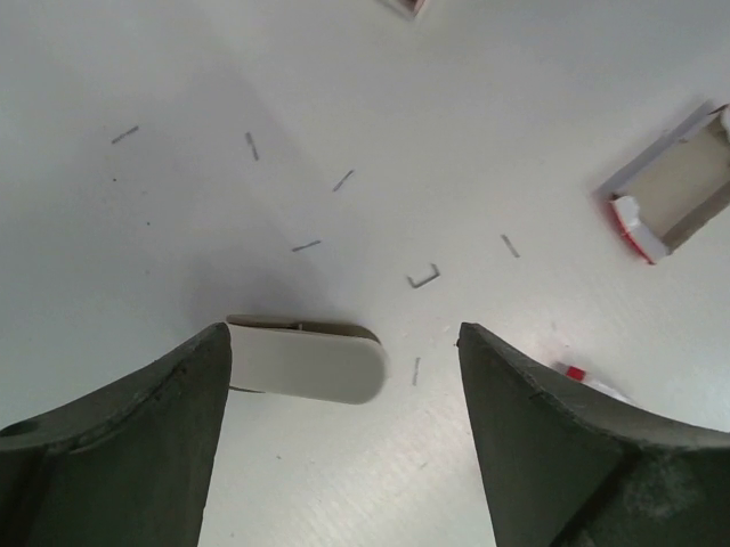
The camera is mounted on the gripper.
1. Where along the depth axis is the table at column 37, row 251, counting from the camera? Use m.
0.190
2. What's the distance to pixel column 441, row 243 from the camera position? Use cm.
21.8
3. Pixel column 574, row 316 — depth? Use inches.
9.0
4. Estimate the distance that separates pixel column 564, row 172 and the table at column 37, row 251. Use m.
0.227
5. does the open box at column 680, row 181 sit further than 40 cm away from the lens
No.
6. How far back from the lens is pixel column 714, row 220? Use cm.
24.2
